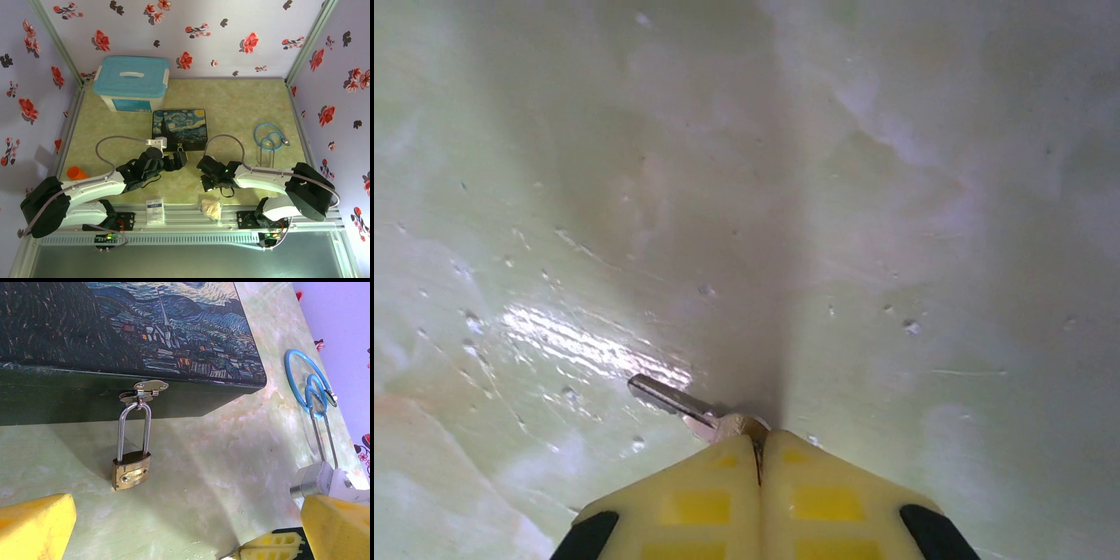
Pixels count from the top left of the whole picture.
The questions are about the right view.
1. Checking: how far is the spot at pixel x=1014, y=473 from my camera right now?
Seen from the camera, the spot at pixel x=1014, y=473 lies at a depth of 3.6 in.
2. How much distance separates the camera from the spot at pixel x=534, y=180?
From where the picture was taken, the spot at pixel x=534, y=180 is about 3.8 in away.
3. Measure the spot at pixel x=594, y=347 to the thin dull silver key @ x=680, y=403, straight line.
From the spot at pixel x=594, y=347 to the thin dull silver key @ x=680, y=403 it is 0.9 in.
4. What's the camera depth reading for the spot at pixel x=594, y=347?
The spot at pixel x=594, y=347 has a depth from the camera of 3.9 in.
5. At what distance from the camera does the spot at pixel x=1053, y=440 appear?
Along the camera's viewing axis, the spot at pixel x=1053, y=440 is 3.5 in out.
6. Find the distance between the thin dull silver key @ x=680, y=403 and the camera.
Along the camera's viewing axis, the thin dull silver key @ x=680, y=403 is 3.9 in out.
7. The spot at pixel x=442, y=166 is how far from the camera?
From where the picture was taken, the spot at pixel x=442, y=166 is about 3.9 in away.
